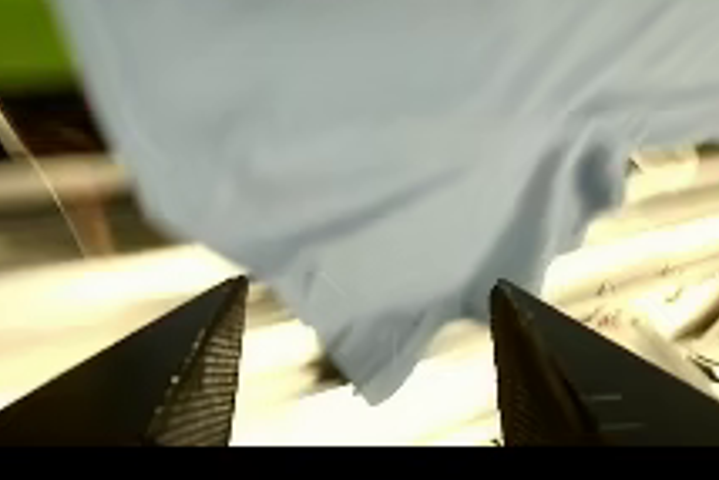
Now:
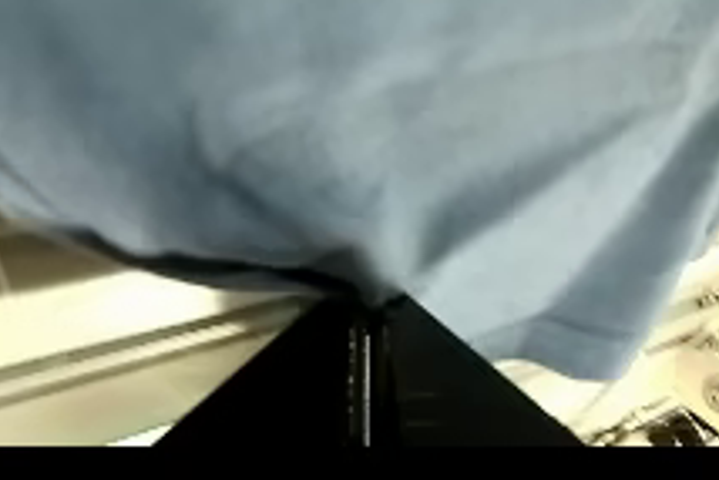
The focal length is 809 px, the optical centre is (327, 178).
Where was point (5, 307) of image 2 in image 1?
[145, 260]
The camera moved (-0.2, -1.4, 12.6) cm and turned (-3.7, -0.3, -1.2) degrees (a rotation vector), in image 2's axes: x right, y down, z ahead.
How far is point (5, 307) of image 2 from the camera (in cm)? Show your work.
In image 1: (145, 260)
Lens distortion: small
Without the rotation = (145, 260) rotated by (3.7, 0.3, 1.2) degrees = (149, 204)
Parallax in x = 149 - 5 = 144 px
Pixels from centre = 149 - 327 = -178 px
Depth = (focal length × move right - pixels from centre × move ahead) / parallax = (809 × (-0.2) - (-178) × 12.6) / 144 = (-161.8 - (-2242.8)) / 144 = 2081 / 144 = 14.5 cm
